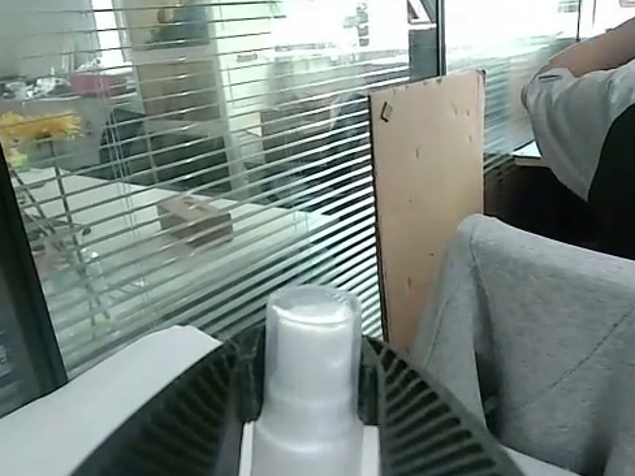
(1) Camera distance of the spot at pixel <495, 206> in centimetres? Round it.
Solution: 159
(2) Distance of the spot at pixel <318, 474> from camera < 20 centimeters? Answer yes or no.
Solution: Yes.
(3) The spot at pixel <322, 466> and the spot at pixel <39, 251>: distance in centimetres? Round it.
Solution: 67
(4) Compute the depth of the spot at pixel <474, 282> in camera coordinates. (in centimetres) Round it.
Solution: 51
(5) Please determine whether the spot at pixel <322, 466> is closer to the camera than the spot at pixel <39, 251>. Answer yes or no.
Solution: Yes.
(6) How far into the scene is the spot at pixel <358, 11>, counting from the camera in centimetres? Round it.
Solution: 105
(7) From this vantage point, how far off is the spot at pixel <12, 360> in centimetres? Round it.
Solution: 71
